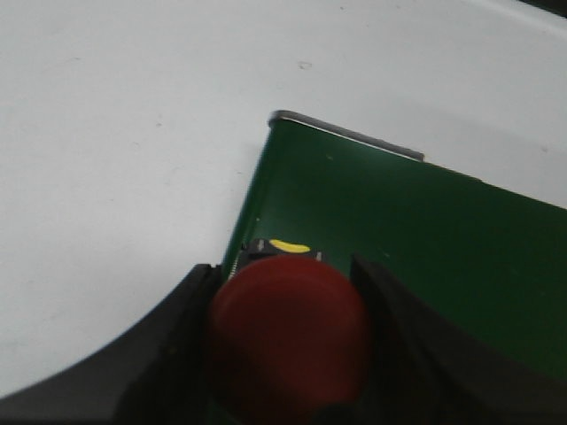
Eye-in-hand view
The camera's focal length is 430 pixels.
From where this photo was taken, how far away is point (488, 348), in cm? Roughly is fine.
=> about 8 centimeters
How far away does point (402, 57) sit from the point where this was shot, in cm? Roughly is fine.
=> about 32 centimeters
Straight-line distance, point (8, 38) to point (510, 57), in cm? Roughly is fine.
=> about 36 centimeters
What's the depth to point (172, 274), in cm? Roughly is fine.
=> about 26 centimeters
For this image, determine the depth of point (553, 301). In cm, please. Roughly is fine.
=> about 21 centimeters
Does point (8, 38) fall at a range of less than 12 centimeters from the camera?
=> no
